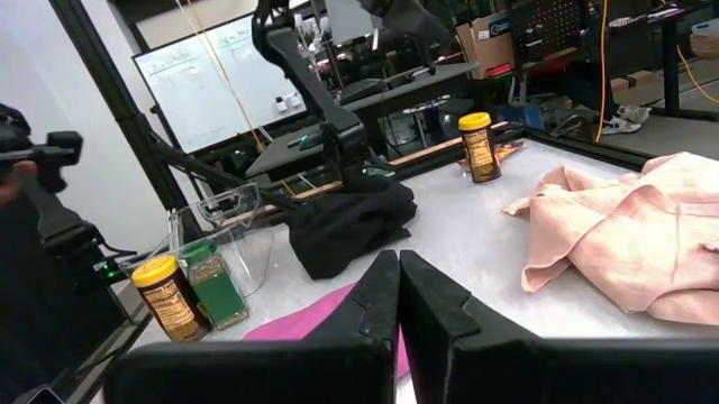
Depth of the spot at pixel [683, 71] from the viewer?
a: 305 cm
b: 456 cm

a: 305 cm

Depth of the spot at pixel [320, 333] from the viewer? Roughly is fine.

6 cm.

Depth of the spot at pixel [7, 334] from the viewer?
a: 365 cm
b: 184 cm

b: 184 cm

